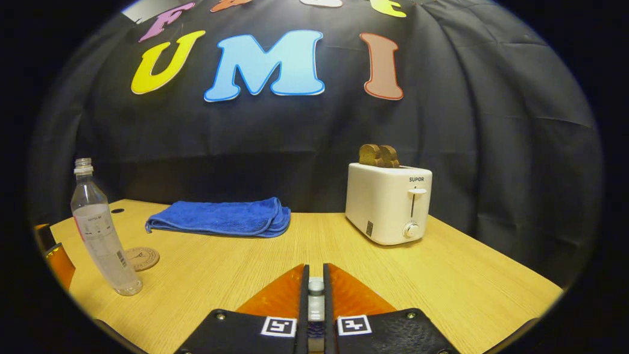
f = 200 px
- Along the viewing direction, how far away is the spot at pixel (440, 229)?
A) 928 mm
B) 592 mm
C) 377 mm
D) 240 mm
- C
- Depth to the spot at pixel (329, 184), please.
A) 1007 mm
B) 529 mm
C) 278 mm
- B
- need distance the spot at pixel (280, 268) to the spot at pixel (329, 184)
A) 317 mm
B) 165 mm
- A
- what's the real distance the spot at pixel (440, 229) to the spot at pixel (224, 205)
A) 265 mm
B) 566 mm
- B
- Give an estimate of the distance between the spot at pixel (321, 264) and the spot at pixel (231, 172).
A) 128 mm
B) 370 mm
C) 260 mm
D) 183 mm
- B
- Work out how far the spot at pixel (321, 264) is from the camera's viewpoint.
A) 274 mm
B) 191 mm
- A
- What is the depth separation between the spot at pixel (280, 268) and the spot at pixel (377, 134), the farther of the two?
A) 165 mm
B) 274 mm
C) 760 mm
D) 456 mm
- B
